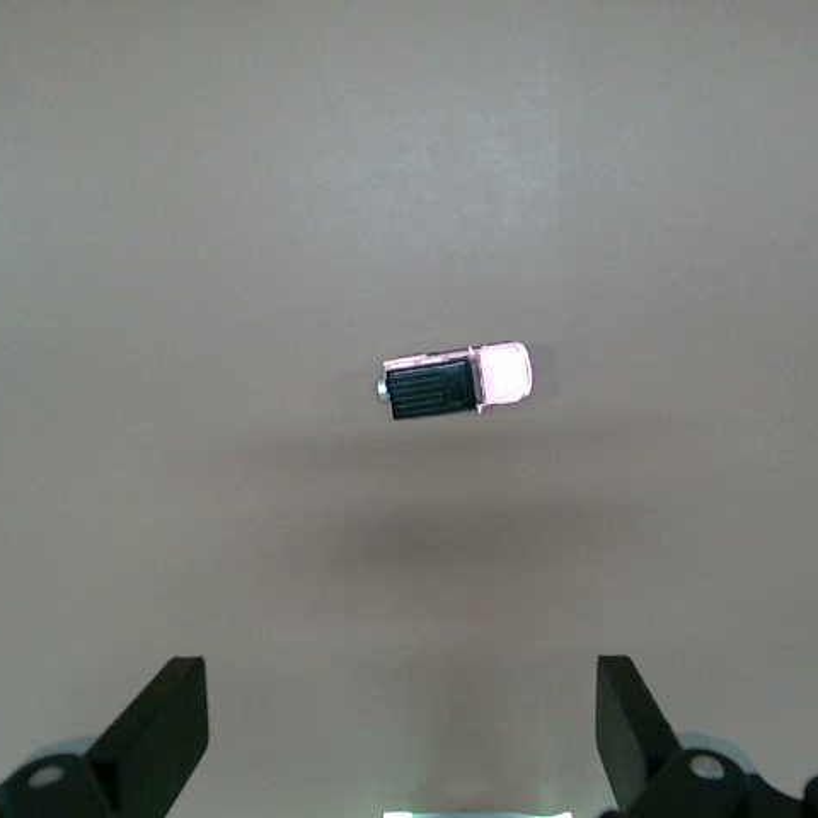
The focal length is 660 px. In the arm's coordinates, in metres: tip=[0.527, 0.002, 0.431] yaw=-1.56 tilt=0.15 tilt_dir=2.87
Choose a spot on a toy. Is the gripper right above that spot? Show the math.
Toy: pixel (457, 384)
Where the gripper would land: (452, 379)
Offset right in the picture: about 0.003 m
Offset up in the picture: about -0.005 m
Picture right, in the arm's axes = (cos(yaw), sin(yaw)) = (cos(-1.56), sin(-1.56)) = (0.011, -1.000)
Picture up, in the arm's axes = (-sin(yaw), cos(yaw)) = (1.000, 0.011)
Move = offset right * picture right + offset up * picture up = 0.003 * (0.011, -1.000) + (-0.005) * (1.000, 0.011) = (-0.005, -0.003) m
New position = tip + move = (0.527, 0.002) + (-0.005, -0.003) = (0.522, -0.001) m
Length of the move = sqrt((-0.005)^2 + (-0.003)^2) = 0.006 m
Lined up (within 0.02 m)? 0.006 < 0.02, so yes
